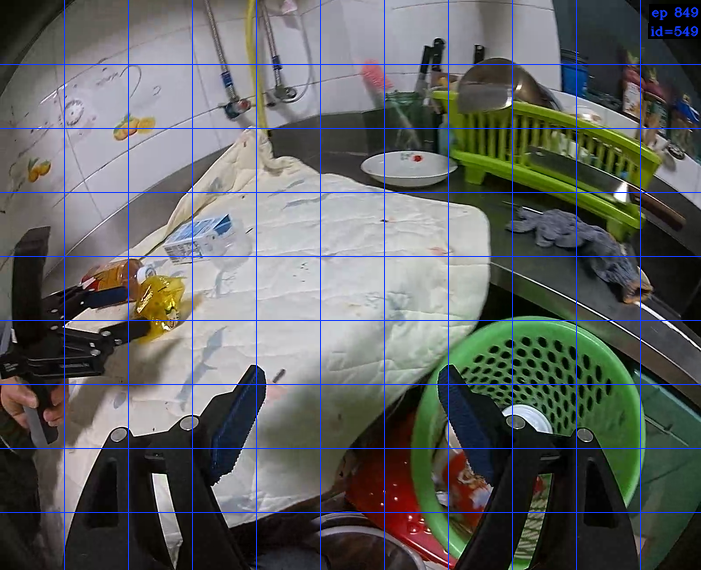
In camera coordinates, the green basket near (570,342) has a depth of 23.3 centimetres.
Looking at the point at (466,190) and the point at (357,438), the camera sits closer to the point at (357,438).
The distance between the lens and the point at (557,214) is 28.2 centimetres.
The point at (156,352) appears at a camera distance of 24.5 centimetres.
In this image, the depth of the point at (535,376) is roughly 28.7 centimetres.
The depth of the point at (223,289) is 30.1 centimetres.
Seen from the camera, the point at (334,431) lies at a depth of 24.7 centimetres.
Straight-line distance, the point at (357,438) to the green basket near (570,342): 27.3 centimetres.
